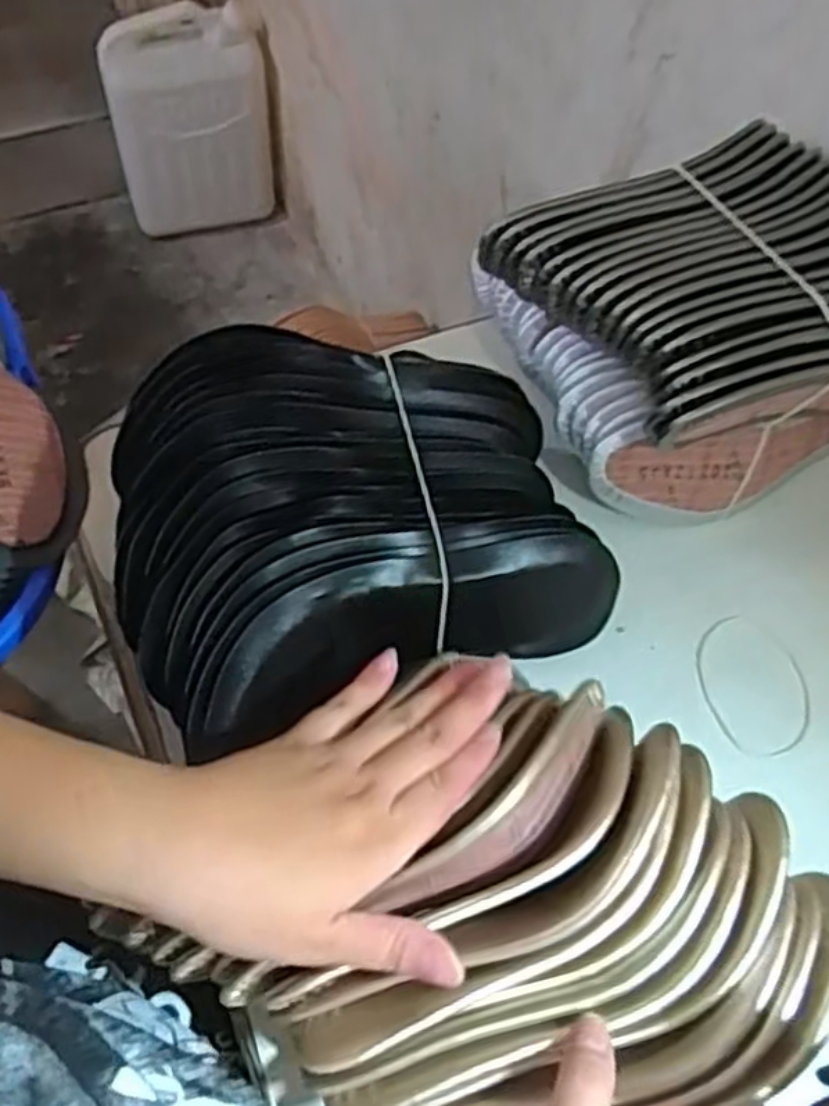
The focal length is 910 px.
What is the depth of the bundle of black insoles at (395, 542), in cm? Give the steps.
Edges: (114, 554), (615, 558)
True size ≈ 27.4 cm
Size in the image = √((615 - 114)² + (558 - 554)²) = 501 px
Depth = focal length · true size / size in the image = 910 · 27.4 / 501 = 49.8 cm
